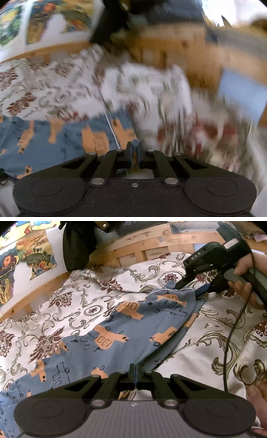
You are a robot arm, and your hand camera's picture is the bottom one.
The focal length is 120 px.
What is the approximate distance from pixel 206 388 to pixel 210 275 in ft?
1.041

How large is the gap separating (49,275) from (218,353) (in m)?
1.000

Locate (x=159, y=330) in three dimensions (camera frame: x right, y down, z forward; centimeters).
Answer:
(4.4, -1.1, 21.1)

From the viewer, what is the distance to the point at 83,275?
0.546m

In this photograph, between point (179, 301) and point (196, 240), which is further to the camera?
point (196, 240)

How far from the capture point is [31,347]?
0.339 meters

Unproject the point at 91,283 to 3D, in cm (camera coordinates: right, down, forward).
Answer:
(-20.5, -25.5, 52.3)

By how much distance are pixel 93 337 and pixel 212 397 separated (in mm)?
230

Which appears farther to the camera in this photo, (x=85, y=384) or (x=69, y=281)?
(x=69, y=281)

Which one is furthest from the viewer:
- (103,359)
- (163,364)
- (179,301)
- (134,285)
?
(134,285)

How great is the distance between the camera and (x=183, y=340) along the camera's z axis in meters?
0.190

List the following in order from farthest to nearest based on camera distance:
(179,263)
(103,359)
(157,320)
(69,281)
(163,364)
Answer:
(69,281) > (179,263) > (157,320) > (103,359) > (163,364)

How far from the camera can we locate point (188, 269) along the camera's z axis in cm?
18.6

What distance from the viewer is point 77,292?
0.514 metres

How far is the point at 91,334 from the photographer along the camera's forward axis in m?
0.249

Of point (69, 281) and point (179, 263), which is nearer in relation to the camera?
point (179, 263)

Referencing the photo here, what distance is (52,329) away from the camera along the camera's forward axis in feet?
1.362

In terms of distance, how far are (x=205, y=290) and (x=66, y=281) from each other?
70.4 cm

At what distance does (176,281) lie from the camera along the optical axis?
0.317 metres

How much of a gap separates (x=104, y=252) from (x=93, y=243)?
0.115m

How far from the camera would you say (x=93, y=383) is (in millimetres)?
79

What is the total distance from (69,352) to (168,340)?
18.5 centimetres

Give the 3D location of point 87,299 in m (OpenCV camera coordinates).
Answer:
(-0.202, -0.162, 0.490)
